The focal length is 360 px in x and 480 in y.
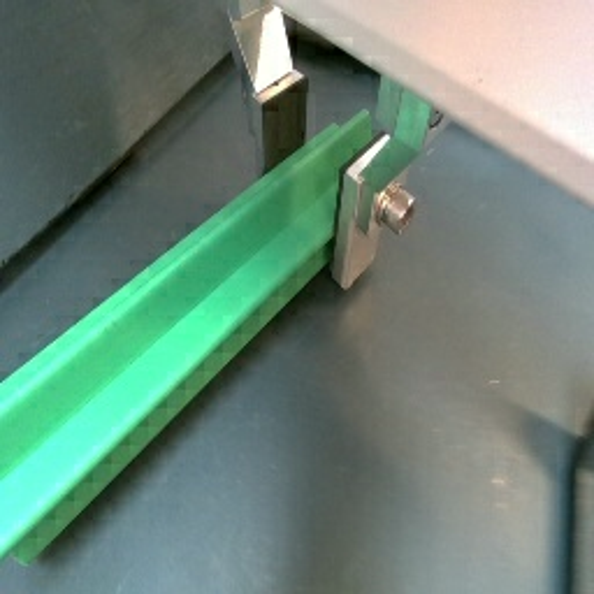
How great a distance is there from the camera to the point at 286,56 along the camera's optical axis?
0.144 meters

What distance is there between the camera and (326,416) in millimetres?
121

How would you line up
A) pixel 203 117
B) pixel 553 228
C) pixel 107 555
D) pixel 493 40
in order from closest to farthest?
1. pixel 493 40
2. pixel 107 555
3. pixel 553 228
4. pixel 203 117

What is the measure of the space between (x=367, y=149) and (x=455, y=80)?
2.48 inches

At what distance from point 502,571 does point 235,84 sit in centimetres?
22.0

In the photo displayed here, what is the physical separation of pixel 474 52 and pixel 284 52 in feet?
0.323

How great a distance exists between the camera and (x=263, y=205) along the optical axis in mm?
129

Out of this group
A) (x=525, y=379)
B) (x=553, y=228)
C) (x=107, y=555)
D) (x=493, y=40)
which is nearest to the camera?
(x=493, y=40)

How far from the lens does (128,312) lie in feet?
0.349

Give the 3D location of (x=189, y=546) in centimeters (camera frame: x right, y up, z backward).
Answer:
(-2.9, -5.3, -10.3)

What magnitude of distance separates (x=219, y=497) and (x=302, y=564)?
0.028 metres

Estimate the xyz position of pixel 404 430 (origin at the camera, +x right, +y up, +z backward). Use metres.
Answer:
(0.038, -0.032, -0.119)

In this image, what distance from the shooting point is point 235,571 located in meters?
0.100

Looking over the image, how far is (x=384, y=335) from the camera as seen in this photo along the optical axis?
0.137 metres

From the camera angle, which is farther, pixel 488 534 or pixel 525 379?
pixel 525 379

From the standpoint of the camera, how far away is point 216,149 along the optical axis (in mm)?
192

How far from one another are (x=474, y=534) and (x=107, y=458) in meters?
0.108

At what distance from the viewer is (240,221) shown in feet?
0.406

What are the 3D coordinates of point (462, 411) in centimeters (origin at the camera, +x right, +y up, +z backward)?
(5.8, -2.8, -12.2)

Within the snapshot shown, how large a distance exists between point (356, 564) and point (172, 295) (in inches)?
3.16

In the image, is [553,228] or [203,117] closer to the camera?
[553,228]

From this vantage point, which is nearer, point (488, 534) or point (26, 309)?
point (488, 534)

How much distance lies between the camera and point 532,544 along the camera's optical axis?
4.04 inches
